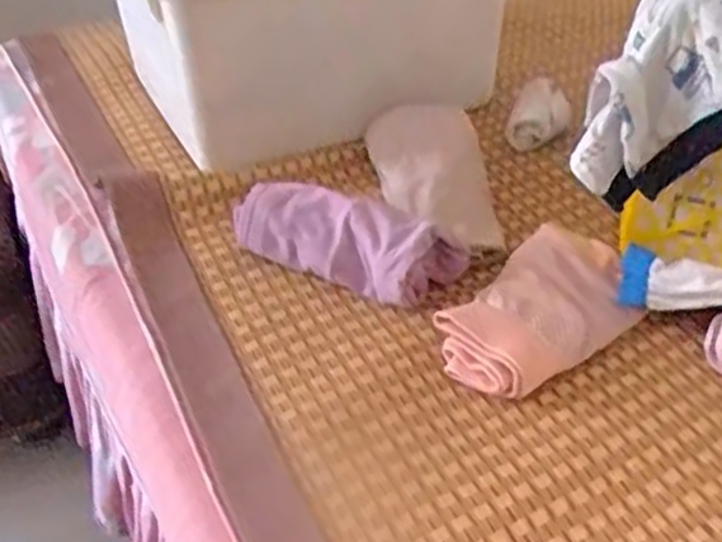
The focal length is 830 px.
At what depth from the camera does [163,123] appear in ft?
2.841

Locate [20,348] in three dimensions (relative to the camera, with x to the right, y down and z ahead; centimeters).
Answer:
(-50.4, 11.6, 124.9)

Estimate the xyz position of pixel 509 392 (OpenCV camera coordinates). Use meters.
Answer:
(0.099, 0.081, 0.549)

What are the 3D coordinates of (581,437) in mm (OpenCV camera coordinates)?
(142, 107, 524)

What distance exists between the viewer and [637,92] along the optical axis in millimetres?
540

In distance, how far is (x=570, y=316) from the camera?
597mm

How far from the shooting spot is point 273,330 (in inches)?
24.73

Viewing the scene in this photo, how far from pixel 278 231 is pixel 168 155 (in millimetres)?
258

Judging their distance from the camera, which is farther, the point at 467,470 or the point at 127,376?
the point at 127,376

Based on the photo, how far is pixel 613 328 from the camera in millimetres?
600

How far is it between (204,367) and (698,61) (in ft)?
1.310

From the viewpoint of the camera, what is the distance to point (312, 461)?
53.1 cm

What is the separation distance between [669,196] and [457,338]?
7.33 inches

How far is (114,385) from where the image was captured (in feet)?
2.113

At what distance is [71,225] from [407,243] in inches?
13.14

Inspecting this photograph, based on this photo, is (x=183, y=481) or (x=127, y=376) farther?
(x=127, y=376)

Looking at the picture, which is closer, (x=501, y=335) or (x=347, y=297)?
(x=501, y=335)

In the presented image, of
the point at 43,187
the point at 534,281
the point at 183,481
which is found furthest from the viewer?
the point at 43,187

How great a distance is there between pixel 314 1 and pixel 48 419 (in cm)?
85.3

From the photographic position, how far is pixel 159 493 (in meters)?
0.553

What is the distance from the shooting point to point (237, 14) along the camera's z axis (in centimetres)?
71.0

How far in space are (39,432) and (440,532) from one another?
0.998 meters

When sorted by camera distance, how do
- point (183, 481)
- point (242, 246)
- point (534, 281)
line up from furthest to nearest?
point (242, 246) > point (534, 281) > point (183, 481)
